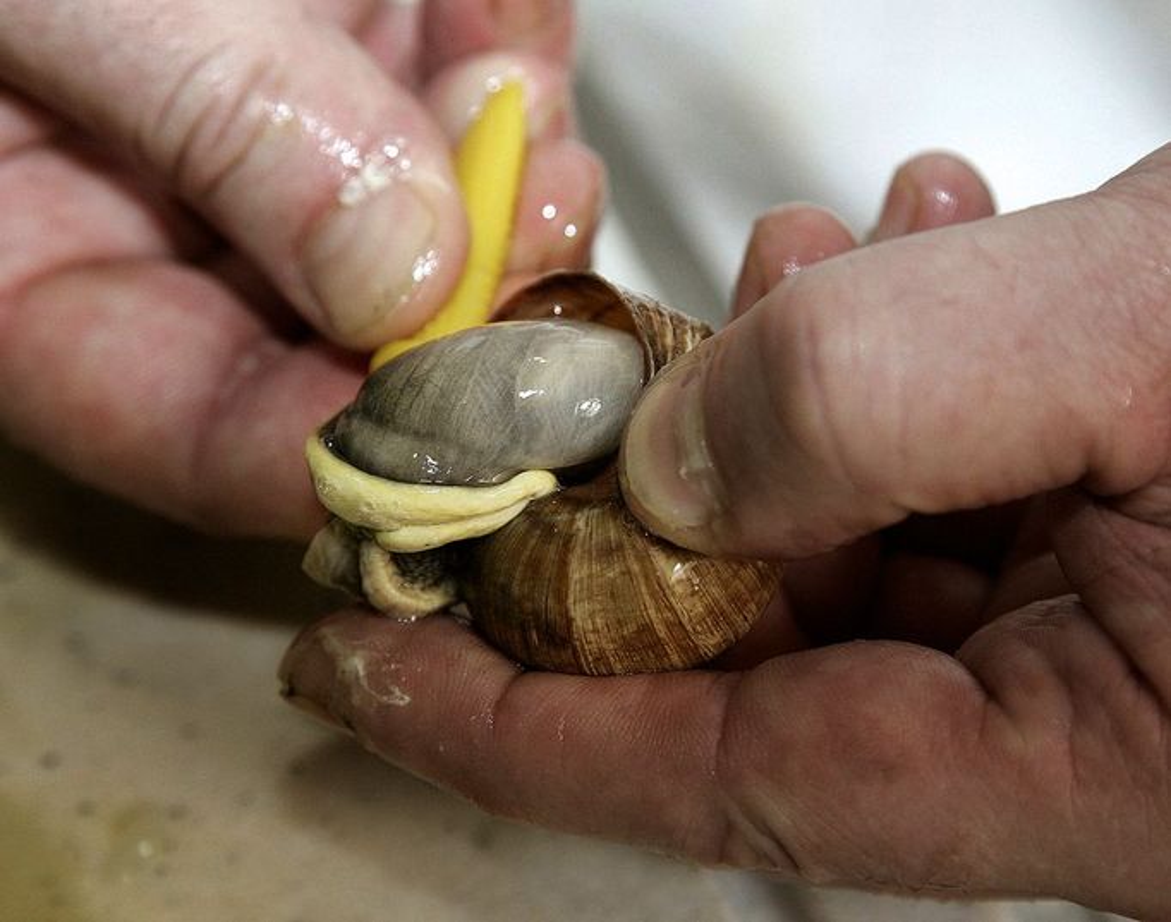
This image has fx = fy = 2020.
(1) Please identify which of the yellow plastic tool at (485,215) and the brown striped shell at (598,541) is nearest the camera.
Solution: brown striped shell
(2) Please identify which of the spot at pixel (855,435) and the spot at pixel (203,90) is nearest the camera.
Solution: spot at pixel (855,435)
(3) Please identify which of the spot at pixel (157,746) and the spot at pixel (409,448) is nearest the camera.
Solution: spot at pixel (409,448)
(4) The brown striped shell at (598,541) and the yellow plastic tool at (485,215): distance? Measure in centimeters.
Solution: 6.5
